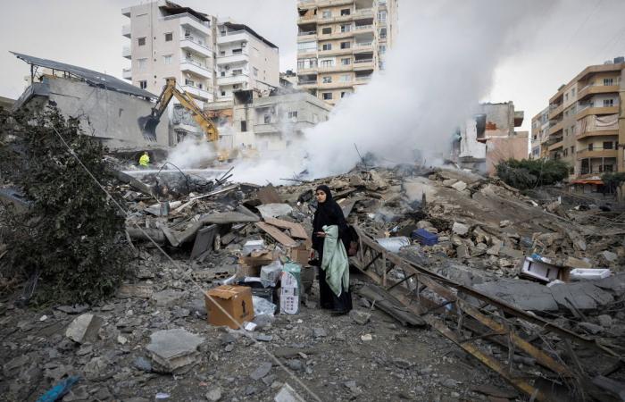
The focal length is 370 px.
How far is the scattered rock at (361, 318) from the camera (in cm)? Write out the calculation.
Edge pixels: (349, 314), (370, 319)
True size ~ 24.7 cm
Size in the image = sqrt((370 - 349)**2 + (319 - 314)**2) = 22 px
Depth = focal length * true size / size in the image = 370 * 24.7 / 22 = 415.4 cm
